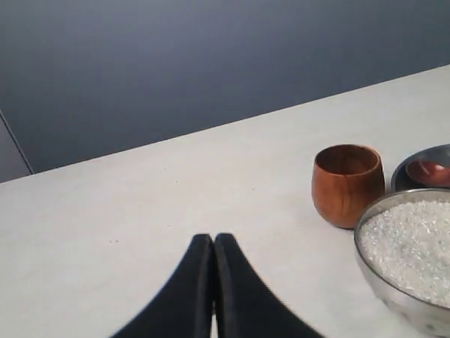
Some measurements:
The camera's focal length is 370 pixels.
Prompt: What is the remaining forward travel for the fingers to reach the cup at (346, 183)? Use mm. Return JSON.
Response: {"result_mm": 240}

Prompt: In order to align with the rice at (412, 247), should the arm translate left or right? Return JSON.
Response: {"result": "right"}

Prompt: Side of the cup at (346, 183) with respect to the end effector: left or right? Return JSON.
Response: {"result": "right"}

